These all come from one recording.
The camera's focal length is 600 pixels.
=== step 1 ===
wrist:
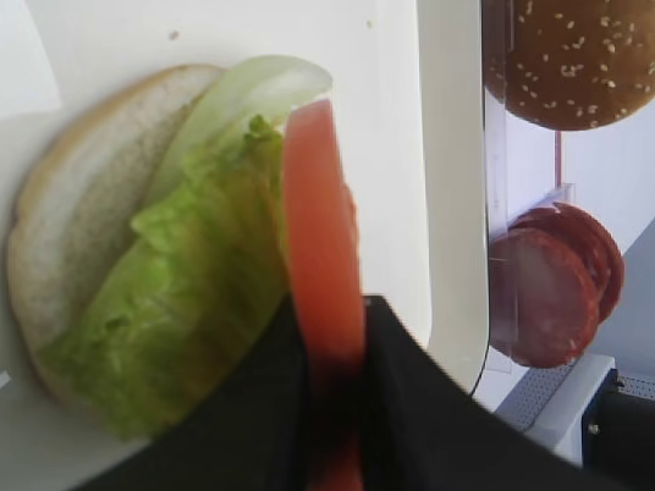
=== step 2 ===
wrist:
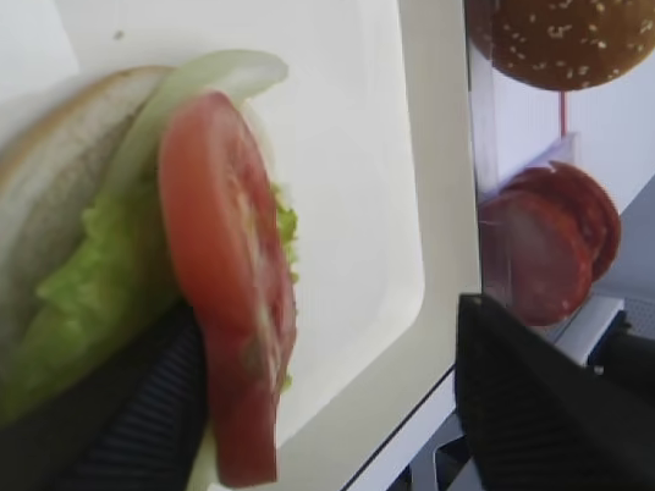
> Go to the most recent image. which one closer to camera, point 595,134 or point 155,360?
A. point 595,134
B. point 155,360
B
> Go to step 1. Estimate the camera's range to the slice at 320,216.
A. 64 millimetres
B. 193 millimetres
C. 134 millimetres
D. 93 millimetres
D
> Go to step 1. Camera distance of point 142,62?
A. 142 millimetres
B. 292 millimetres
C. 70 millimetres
A
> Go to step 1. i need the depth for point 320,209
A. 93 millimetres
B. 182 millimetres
A
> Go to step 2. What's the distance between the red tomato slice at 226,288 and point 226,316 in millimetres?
6 millimetres.
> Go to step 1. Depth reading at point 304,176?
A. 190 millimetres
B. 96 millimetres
B
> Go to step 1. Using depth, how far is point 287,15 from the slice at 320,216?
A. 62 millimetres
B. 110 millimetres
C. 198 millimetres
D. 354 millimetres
B
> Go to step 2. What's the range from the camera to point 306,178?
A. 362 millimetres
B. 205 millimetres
B
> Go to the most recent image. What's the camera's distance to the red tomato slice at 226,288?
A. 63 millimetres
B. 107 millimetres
B
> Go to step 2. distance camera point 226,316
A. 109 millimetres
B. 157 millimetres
A
